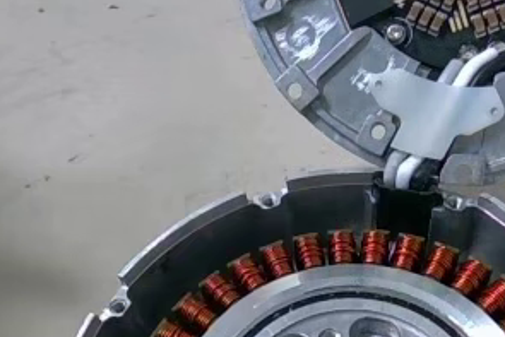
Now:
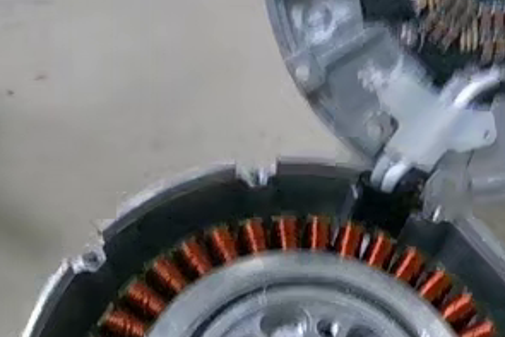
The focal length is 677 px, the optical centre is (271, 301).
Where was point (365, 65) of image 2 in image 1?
[357, 70]
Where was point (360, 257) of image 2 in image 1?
[388, 261]
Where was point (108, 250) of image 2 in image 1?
[133, 295]
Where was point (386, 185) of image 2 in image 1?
[400, 182]
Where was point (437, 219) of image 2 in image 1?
[461, 207]
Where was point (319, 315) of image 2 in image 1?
[349, 325]
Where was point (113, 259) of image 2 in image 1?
[141, 304]
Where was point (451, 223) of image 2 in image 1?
[475, 207]
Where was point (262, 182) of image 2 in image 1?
[276, 202]
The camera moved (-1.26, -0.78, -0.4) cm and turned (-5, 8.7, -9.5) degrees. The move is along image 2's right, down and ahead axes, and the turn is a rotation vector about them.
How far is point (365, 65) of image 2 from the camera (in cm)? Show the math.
Match in image 1: (357, 70)
Lens distortion: small
With the camera's turn undone = (357, 70) rotated by (5, -8.7, 9.5) degrees = (298, 15)
Shift in x = 298 - 365 = -67 px
Pixels from centre = 298 - 271 = 27 px
Depth = (focal length * move right - pixels from centre * move ahead) / shift = (677 * (-1.26) - 27 * (-0.4)) / (-67) = (-853.02 - (-10.8)) / (-67) = -842.22 / (-67) = 12.6 cm
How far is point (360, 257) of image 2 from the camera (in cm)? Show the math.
Match in image 1: (388, 261)
Lens distortion: small
With the camera's turn undone = (388, 261) rotated by (5, -8.7, 9.5) degrees = (295, 214)
Shift in x = 295 - 360 = -65 px
Pixels from centre = 295 - 271 = 24 px
Depth = (focal length * move right - pixels from centre * move ahead) / shift = (677 * (-1.26) - 24 * (-0.4)) / (-65) = (-853.02 - (-9.6)) / (-65) = -843.42 / (-65) = 13.0 cm
